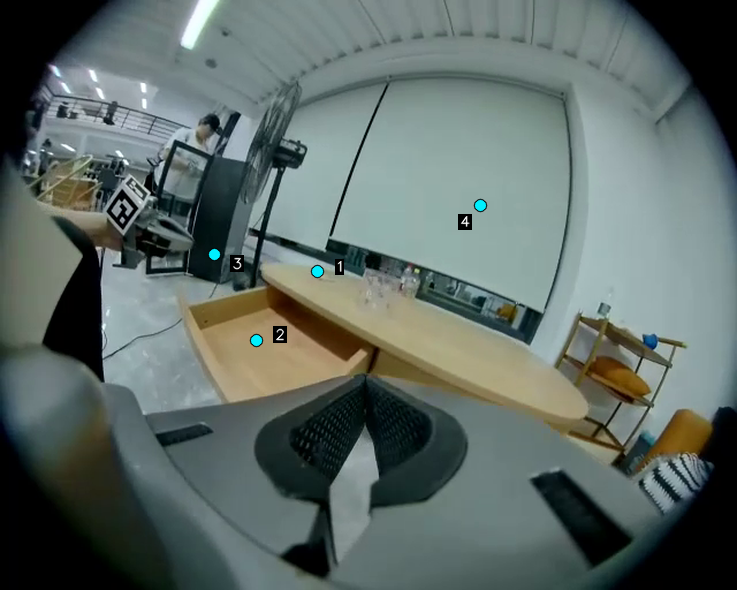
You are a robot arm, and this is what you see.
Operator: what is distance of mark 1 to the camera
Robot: ~69 centimeters
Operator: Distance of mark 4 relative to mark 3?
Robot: ~204 centimeters
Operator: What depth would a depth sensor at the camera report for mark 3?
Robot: ~116 centimeters
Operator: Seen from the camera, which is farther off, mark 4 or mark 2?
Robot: mark 4
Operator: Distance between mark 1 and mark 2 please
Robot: ~41 centimeters
